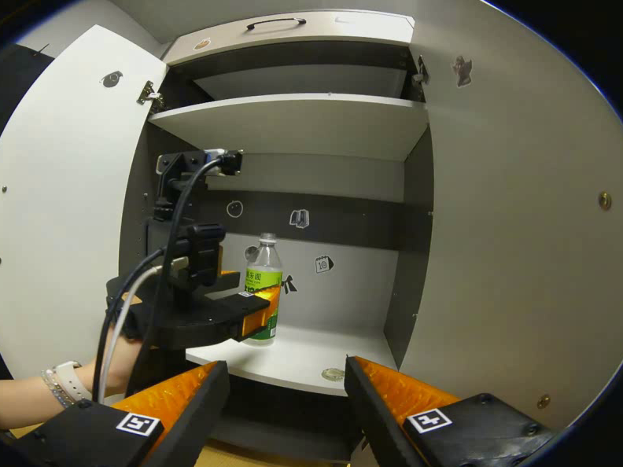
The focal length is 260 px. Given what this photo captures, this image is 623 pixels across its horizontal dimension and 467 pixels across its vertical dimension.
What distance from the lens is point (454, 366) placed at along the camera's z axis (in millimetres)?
149

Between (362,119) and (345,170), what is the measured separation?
172mm

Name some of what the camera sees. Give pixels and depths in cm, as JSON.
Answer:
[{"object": "small round disc", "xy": [333, 374], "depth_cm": 30.4}]

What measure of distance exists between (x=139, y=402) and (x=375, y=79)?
2.076 ft

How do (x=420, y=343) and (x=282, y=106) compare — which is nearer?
(x=420, y=343)

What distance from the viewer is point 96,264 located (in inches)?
11.10

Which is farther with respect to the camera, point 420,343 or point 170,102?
point 170,102

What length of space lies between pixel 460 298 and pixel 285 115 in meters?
0.383

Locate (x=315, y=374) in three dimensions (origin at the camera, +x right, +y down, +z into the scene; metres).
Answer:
(0.010, 0.222, 0.302)

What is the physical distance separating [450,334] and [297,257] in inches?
14.88

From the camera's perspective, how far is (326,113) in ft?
1.185

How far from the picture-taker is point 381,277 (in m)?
0.495

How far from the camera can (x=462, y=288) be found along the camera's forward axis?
177 mm

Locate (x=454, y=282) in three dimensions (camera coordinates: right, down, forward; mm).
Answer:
(129, 46, 196)

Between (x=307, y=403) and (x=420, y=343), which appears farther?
(x=307, y=403)

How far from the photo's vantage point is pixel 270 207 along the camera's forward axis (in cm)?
53.8

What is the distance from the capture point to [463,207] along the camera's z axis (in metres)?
0.196

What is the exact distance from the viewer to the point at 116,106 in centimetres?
26.9
